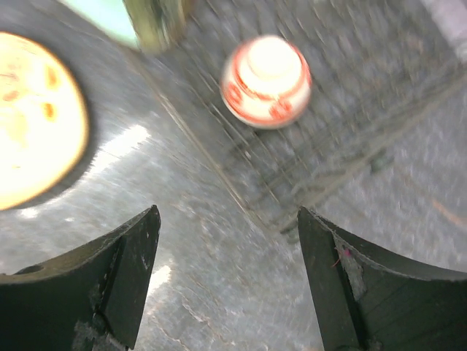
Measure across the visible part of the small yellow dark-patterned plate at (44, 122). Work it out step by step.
Actual size ≈ 16.7 cm
Edge pixels: (44, 47), (44, 191)
Size in the image = 191 - 47 = 144 px
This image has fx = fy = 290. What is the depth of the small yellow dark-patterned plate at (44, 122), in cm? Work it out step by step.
Depth = focal length * actual size / size in the image = 290 * 16.7 / 144 = 33.6 cm
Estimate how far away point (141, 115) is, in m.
0.362
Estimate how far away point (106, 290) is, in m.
0.086
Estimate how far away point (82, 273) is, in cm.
7.3
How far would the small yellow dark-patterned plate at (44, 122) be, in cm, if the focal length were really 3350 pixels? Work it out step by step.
Depth = focal length * actual size / size in the image = 3350 * 16.7 / 144 = 388.5 cm
